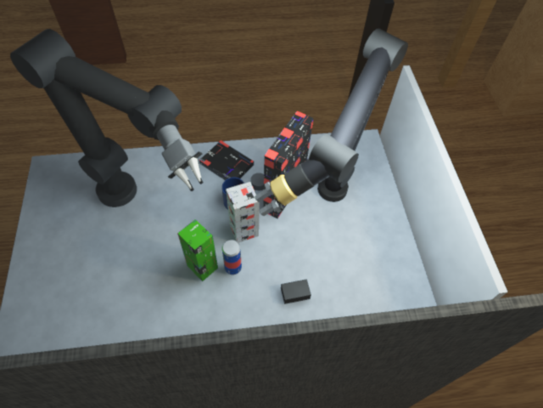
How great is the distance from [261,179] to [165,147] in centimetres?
44.4

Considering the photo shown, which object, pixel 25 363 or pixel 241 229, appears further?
pixel 241 229

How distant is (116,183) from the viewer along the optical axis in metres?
1.44

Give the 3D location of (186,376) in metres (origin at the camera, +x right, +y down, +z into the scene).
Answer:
(-0.162, 0.326, 0.853)

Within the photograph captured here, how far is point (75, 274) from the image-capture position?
136.3 centimetres

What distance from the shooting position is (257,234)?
143.5cm

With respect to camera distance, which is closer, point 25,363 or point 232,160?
point 25,363

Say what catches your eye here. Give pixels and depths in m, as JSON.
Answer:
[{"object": "cap", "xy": [257, 181], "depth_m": 1.535}, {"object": "box", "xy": [243, 212], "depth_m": 1.293}, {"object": "can", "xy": [232, 257], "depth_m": 1.269}]

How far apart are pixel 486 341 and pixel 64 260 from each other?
46.48 inches

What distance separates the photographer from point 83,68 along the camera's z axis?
3.648 ft

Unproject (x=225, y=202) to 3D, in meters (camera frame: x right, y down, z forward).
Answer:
(-0.152, -0.004, 1.478)

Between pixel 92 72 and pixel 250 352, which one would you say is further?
pixel 92 72

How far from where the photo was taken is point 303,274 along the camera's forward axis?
138.2 centimetres

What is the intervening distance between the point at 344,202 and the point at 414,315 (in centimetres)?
81.3

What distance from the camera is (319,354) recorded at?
845mm

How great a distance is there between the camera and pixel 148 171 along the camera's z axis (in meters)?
1.58

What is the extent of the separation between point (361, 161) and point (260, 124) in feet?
4.56

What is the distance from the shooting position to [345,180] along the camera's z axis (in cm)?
145.0
